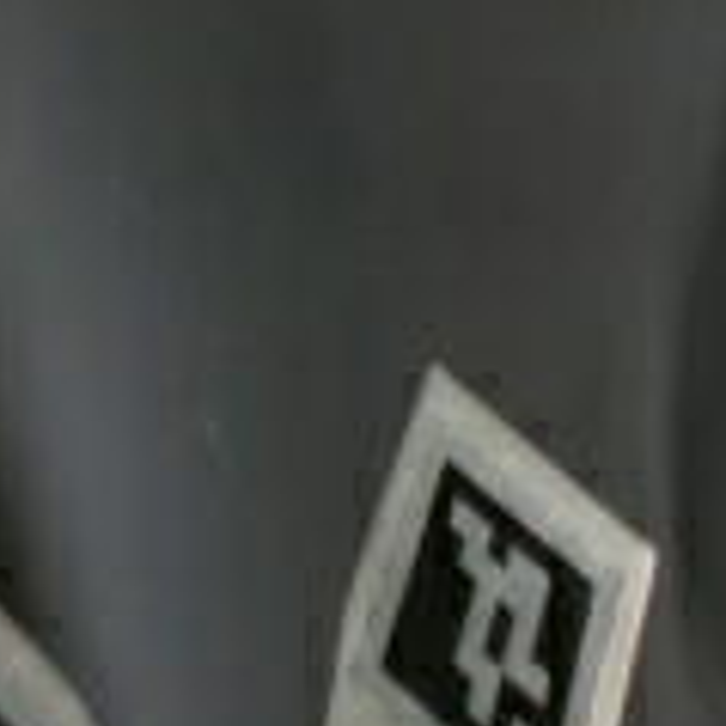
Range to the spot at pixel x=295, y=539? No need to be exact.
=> 17 cm
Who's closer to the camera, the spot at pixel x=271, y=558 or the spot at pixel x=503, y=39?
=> The spot at pixel x=503, y=39
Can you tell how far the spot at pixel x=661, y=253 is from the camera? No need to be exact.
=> 16 cm
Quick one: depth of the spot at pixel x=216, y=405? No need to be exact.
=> 16 cm
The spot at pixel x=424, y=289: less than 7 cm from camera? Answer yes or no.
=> No
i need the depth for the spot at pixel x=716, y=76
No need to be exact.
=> 15 cm
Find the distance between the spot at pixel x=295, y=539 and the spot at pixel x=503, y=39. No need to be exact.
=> 6 cm
